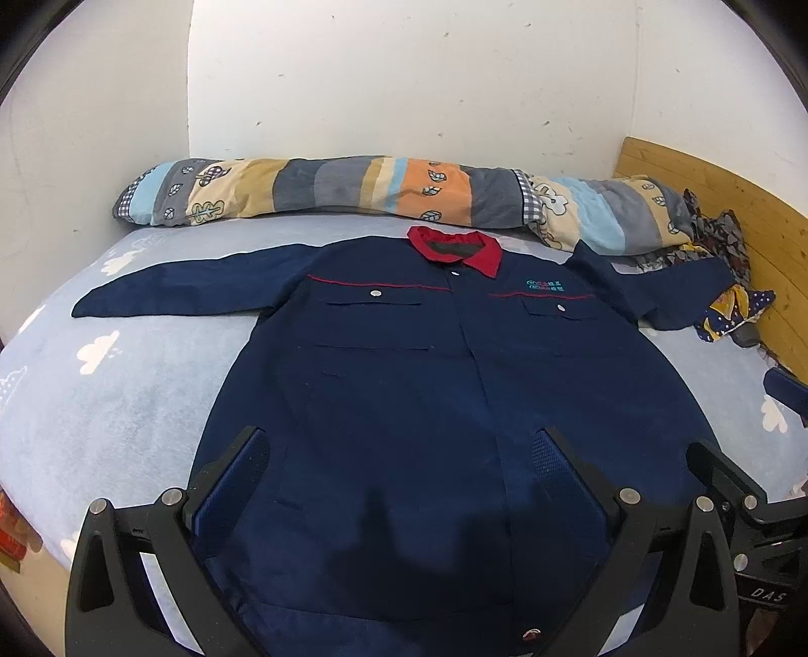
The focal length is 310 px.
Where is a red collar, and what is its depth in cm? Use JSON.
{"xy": [486, 261], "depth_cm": 52.4}
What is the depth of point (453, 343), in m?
0.34
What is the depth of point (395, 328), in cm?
35.5
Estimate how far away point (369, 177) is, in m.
0.65
